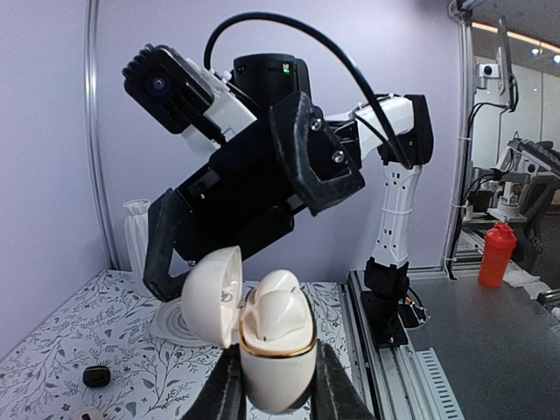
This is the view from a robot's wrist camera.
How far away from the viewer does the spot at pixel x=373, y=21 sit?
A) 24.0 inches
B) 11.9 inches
A
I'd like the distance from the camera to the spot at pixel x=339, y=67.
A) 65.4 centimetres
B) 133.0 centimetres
A
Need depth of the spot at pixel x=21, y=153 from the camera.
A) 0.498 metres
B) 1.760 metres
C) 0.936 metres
A
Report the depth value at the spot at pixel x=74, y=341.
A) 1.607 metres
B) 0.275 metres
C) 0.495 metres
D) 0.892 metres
C
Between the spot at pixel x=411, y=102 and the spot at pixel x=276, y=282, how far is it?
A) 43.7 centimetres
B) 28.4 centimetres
A
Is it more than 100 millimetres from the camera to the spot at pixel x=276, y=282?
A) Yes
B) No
B
